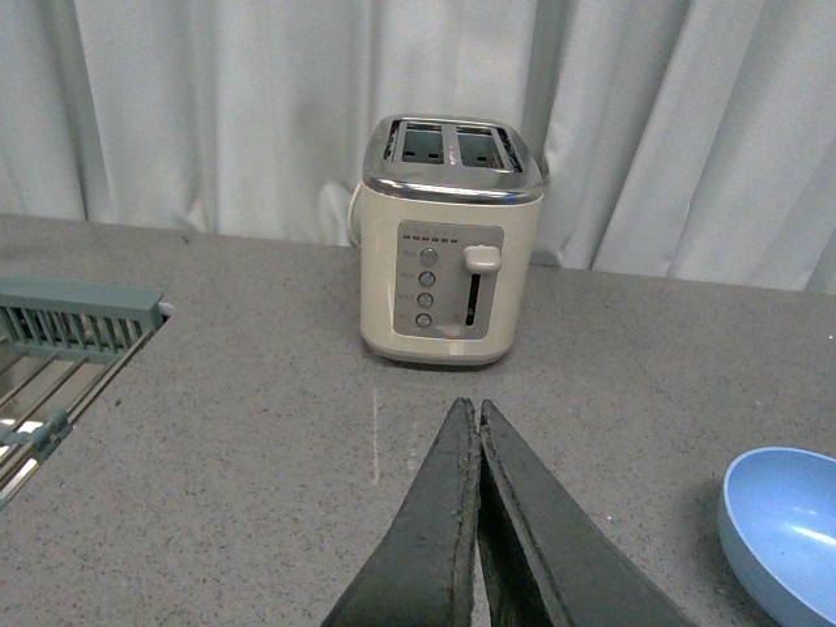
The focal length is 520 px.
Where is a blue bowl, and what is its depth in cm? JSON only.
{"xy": [776, 516], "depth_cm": 37.0}
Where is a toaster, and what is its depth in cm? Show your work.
Position in the image: (460, 192)
Opposite edges: (360, 234), (532, 247)
Apparent size = √((532 − 360)² + (247 − 234)²) = 172 px
Actual size ≈ 14.6 cm
Distance from the camera = focal length × actual size / apparent size = 520 × 14.6 / 172 = 44.1 cm
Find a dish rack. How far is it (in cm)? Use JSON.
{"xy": [71, 333], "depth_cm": 60.2}
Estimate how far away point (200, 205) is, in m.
0.73
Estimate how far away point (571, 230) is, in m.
0.67
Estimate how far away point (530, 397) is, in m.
0.48
